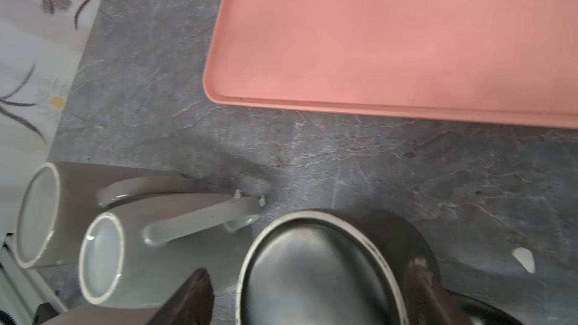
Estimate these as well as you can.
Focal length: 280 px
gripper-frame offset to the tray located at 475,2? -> In the end effector's frame, the offset from the fingertips to the tray located at 475,2 is 0.122 m right, 0.069 m up and 0.152 m forward.
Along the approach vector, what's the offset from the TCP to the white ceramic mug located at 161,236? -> In the pointing direction, the distance still to close between the jaws and the white ceramic mug located at 161,236 is 0.073 m.
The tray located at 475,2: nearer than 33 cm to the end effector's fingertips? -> yep
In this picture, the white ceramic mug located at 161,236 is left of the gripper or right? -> Compared with the jaws, the white ceramic mug located at 161,236 is off to the left.
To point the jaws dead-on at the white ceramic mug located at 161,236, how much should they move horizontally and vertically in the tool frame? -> To line the gripper up with the white ceramic mug located at 161,236 in its own frame, it should move 0.094 m left and 0.057 m down.
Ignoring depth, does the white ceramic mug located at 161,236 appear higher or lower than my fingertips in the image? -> In the image, the white ceramic mug located at 161,236 appears higher than the fingertips.
